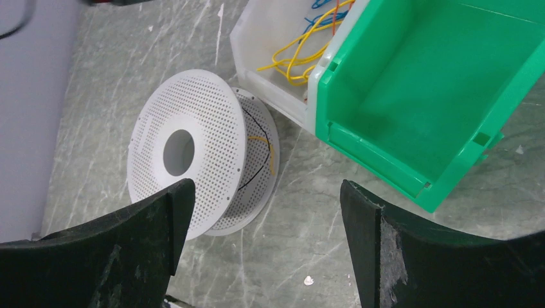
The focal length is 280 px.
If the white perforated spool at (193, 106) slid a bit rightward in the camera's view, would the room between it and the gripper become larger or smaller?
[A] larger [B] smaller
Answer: [B] smaller
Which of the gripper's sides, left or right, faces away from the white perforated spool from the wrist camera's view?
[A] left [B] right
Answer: [B] right
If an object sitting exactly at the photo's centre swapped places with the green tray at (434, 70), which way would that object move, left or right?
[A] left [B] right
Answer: [B] right
